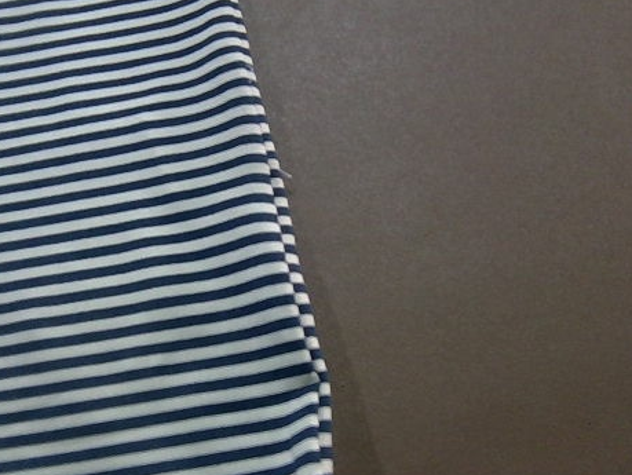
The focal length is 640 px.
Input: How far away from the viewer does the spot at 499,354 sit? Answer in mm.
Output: 173 mm or so.
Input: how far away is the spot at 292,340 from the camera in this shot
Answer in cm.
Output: 16.9 cm from the camera.
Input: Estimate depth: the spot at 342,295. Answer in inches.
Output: 7.1 in or so.
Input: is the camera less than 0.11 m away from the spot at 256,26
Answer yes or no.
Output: No
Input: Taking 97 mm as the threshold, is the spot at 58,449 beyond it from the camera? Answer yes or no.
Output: Yes
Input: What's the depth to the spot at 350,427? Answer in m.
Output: I'd estimate 0.166 m.
